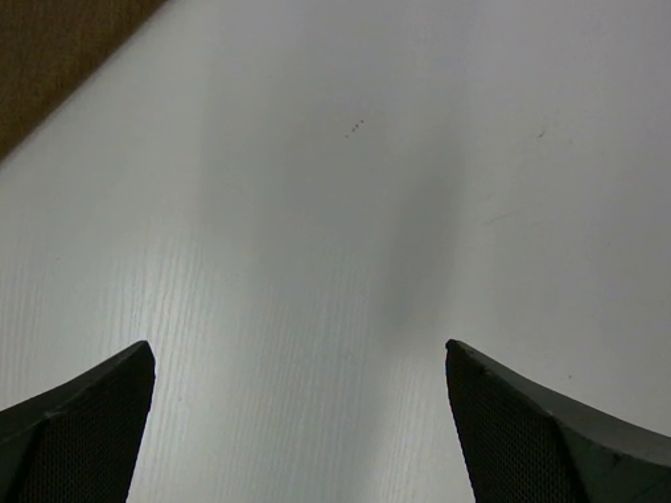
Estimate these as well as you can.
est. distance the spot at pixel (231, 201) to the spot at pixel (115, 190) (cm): 7
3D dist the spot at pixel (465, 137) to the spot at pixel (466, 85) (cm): 3
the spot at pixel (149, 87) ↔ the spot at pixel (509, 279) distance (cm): 24
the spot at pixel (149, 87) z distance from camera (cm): 31
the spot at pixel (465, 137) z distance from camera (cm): 30
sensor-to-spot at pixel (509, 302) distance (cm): 30
